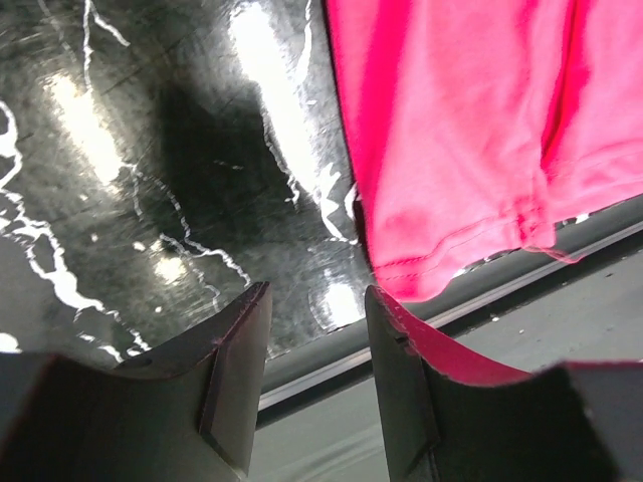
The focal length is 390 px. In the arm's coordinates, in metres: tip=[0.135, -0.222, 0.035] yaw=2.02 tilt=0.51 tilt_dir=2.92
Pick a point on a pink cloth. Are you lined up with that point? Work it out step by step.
Pink cloth: at (492, 112)
Going straight down, the gripper lands at: (298, 261)
Gap right in the image ≈ 0.080 m
Gap up in the image ≈ 0.062 m
Image right, in the arm's axes = (cos(yaw), sin(yaw)) = (cos(2.02), sin(2.02)) = (-0.434, 0.901)
Image up, in the arm's axes = (-sin(yaw), cos(yaw)) = (-0.901, -0.434)
Move = gap right * image right + gap up * image up = 0.080 * (-0.434, 0.901) + 0.062 * (-0.901, -0.434) = (-0.091, 0.045) m
Goal = tip + move = (0.135, -0.222) + (-0.091, 0.045) = (0.044, -0.177) m
Distance to move = sqrt((-0.091)^2 + 0.045^2) = 0.102 m
Lined up (within 0.02 m)? 0.102 >= 0.02, so no
